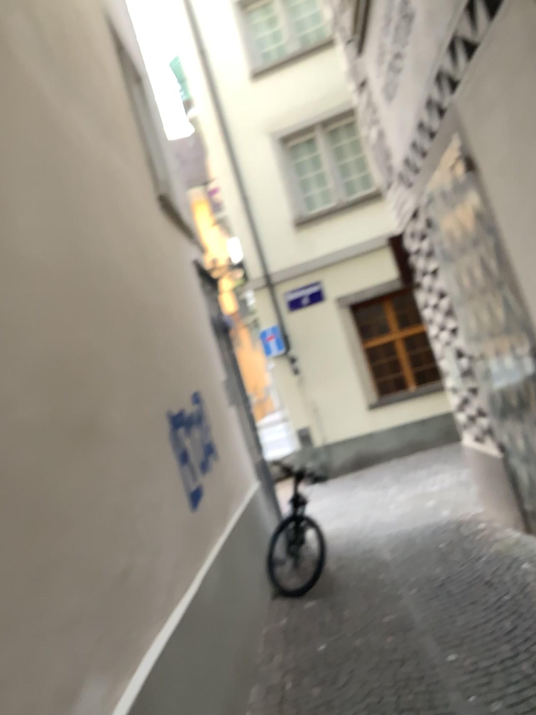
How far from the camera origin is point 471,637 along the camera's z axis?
3728mm

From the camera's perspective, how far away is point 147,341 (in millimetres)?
4034

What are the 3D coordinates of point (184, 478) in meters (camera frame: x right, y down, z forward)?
(-0.50, 0.73, 4.08)

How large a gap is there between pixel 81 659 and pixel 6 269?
1.20m

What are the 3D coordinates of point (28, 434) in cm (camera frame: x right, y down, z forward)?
(-69, 22, 195)

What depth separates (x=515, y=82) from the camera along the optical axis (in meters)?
2.98

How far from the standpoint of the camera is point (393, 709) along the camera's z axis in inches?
124

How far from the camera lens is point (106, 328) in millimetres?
3186

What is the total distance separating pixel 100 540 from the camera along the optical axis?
229cm

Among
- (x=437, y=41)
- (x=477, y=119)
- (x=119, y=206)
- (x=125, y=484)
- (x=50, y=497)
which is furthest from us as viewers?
(x=119, y=206)

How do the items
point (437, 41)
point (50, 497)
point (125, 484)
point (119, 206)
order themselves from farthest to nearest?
1. point (119, 206)
2. point (437, 41)
3. point (125, 484)
4. point (50, 497)

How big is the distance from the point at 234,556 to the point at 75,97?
3.18 m

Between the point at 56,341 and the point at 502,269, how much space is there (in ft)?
8.71

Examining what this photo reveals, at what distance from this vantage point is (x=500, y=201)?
11.7 ft

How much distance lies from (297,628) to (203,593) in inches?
57.2

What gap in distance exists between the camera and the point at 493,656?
344 cm

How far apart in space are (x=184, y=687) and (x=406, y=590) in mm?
2595

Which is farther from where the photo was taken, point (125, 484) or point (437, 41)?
point (437, 41)

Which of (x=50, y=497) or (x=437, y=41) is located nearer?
(x=50, y=497)

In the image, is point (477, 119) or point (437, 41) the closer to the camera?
point (477, 119)

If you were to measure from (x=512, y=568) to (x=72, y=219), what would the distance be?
3.61 metres

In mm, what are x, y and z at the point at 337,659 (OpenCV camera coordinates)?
(402, 1743, 3879)

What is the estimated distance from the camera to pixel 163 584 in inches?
114
